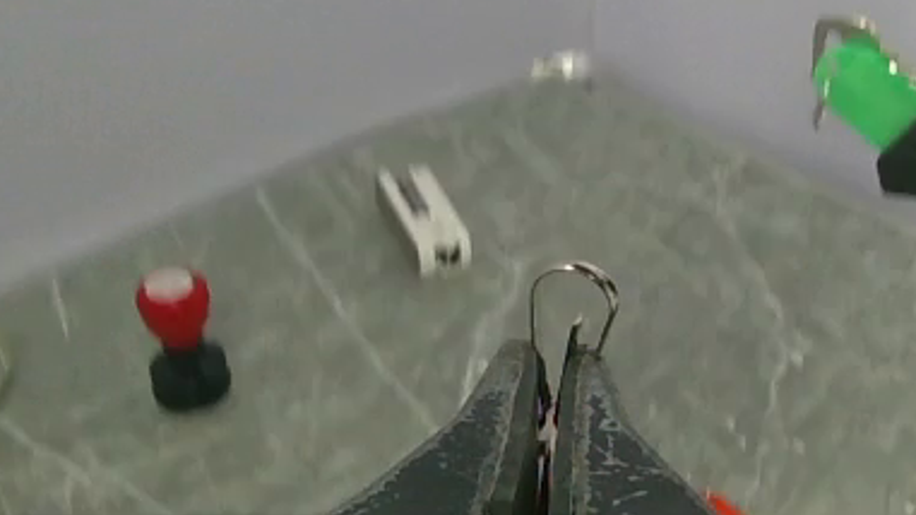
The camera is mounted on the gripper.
(1) Give your best guess for how wide the red cap at <171, 297> is. (in centimeters)
Solution: 3.3 centimeters
